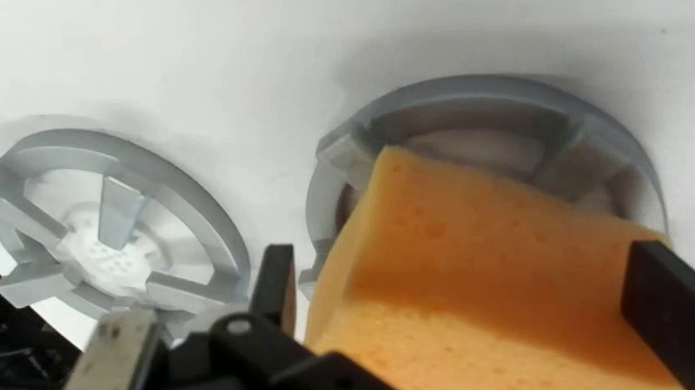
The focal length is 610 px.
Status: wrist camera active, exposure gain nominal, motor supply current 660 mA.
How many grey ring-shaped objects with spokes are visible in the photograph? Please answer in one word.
Two
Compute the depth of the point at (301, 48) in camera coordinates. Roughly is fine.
8 inches.
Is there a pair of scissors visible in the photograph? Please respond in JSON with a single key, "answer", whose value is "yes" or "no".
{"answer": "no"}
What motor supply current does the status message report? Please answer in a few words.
660 mA
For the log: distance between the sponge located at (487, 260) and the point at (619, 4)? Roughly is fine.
3 inches.
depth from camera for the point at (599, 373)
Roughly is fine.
6 inches.
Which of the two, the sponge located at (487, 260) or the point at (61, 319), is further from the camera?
The point at (61, 319).
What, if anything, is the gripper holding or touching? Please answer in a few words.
An orange sponge
